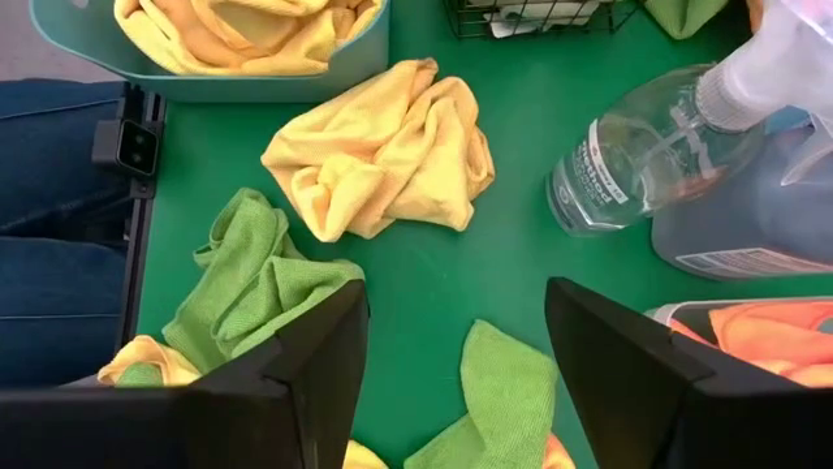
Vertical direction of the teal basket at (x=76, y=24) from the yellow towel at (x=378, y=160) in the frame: up
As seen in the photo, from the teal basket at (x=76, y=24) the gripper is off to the right.
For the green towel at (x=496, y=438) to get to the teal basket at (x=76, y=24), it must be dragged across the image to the left.
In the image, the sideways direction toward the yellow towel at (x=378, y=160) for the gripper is left.
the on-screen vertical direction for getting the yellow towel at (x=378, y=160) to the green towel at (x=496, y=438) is down
